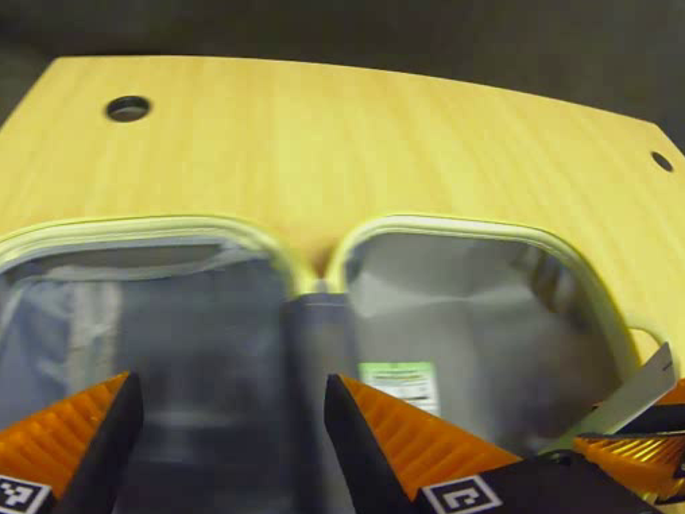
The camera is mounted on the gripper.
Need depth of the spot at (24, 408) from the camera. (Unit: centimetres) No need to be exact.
19 centimetres

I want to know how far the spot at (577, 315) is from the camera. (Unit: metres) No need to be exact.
0.31 metres

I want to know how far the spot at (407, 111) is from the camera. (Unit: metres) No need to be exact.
0.53 metres

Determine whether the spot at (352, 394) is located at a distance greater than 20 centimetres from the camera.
no

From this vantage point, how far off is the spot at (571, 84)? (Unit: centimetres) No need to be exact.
60 centimetres

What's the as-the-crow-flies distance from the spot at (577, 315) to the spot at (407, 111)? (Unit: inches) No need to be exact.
14 inches

